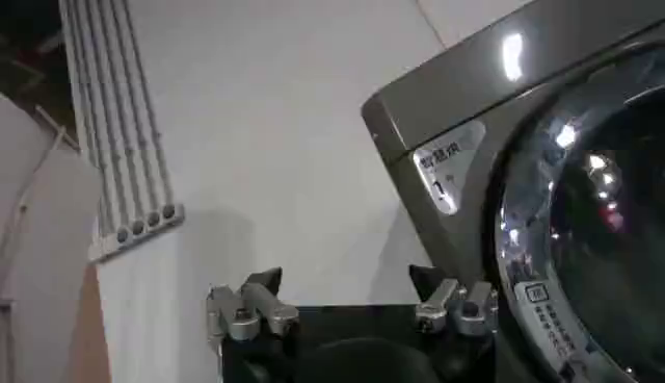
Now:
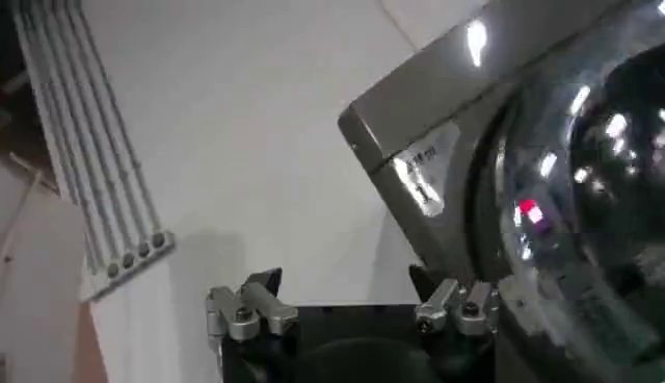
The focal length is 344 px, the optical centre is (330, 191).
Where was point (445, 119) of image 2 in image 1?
[471, 117]
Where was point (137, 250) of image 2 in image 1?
[147, 218]
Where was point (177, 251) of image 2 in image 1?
[185, 224]
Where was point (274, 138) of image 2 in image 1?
[294, 125]
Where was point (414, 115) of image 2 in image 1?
[440, 109]
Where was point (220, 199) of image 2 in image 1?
[234, 179]
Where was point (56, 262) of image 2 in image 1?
[70, 219]
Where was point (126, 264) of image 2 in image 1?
[135, 231]
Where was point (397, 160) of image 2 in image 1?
[417, 154]
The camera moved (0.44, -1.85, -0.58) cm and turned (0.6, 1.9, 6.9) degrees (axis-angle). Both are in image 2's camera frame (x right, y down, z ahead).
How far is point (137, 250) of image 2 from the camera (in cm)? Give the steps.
Match in image 1: (147, 218)
Lens distortion: small
Without the rotation = (147, 218) rotated by (-0.6, -1.9, -6.9) degrees = (137, 245)
Parallax in y = 245 - 250 = -5 px, too small to triangulate
Depth by eye ~ 159.4 cm
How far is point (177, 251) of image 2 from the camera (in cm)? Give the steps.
Match in image 1: (185, 224)
Lens distortion: small
Without the rotation = (185, 224) rotated by (-0.6, -1.9, -6.9) degrees = (177, 246)
Parallax in y = 246 - 251 = -5 px, too small to triangulate
Depth by eye ~ 156.3 cm
